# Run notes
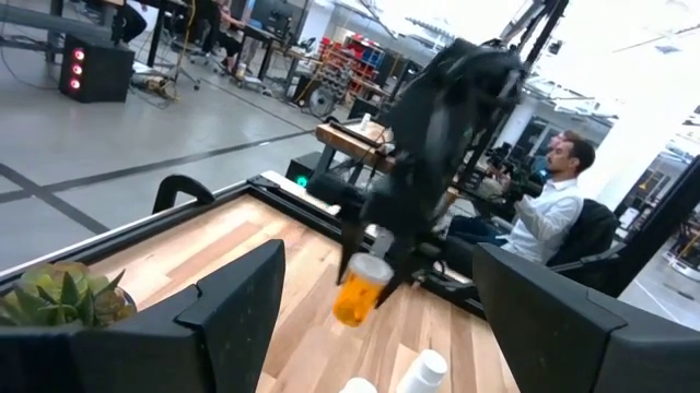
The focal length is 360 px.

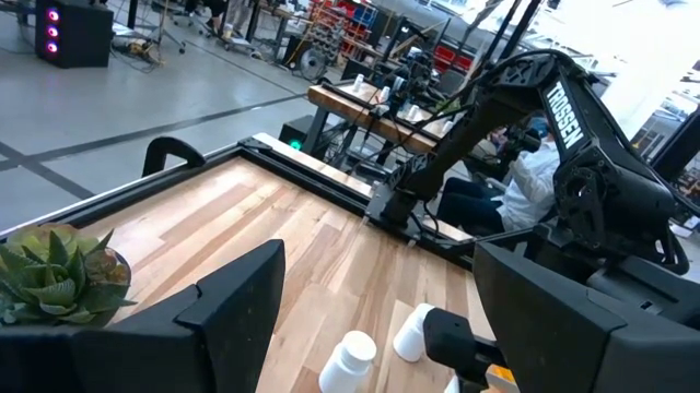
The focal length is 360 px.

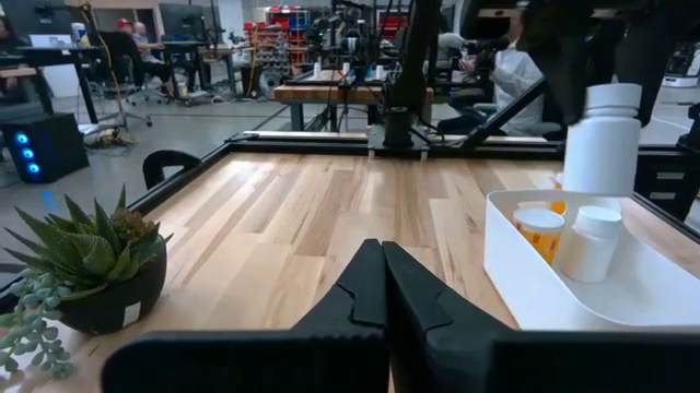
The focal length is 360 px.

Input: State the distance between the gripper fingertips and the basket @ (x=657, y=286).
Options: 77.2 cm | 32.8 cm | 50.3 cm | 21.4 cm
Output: 32.8 cm
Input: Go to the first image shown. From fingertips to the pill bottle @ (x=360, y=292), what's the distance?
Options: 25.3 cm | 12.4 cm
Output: 25.3 cm
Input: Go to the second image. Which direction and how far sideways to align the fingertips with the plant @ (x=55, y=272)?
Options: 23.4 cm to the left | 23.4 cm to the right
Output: 23.4 cm to the left
